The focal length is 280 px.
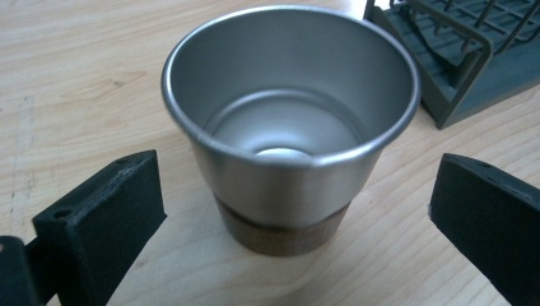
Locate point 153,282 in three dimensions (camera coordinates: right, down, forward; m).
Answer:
(-0.055, 0.061, 0.130)

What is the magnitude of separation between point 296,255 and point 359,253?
3.2cm

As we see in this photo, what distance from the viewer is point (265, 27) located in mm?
113

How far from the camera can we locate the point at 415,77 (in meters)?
0.09

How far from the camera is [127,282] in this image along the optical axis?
13.0 cm

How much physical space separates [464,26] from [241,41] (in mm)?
119

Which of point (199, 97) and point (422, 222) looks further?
point (422, 222)

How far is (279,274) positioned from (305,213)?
5.2 centimetres

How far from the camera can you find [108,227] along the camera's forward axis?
6.1cm

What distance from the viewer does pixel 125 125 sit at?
0.616 ft

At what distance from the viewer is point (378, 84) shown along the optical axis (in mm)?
108

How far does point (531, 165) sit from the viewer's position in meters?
0.17

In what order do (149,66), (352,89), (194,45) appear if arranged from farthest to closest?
1. (149,66)
2. (352,89)
3. (194,45)

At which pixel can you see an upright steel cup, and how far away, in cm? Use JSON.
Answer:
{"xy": [289, 120], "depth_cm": 14.8}

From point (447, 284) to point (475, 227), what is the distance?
76mm

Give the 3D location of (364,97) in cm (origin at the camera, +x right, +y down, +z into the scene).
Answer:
(4.0, -2.4, 11.7)

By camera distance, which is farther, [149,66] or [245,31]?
[149,66]

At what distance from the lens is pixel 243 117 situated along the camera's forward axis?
14.1 cm
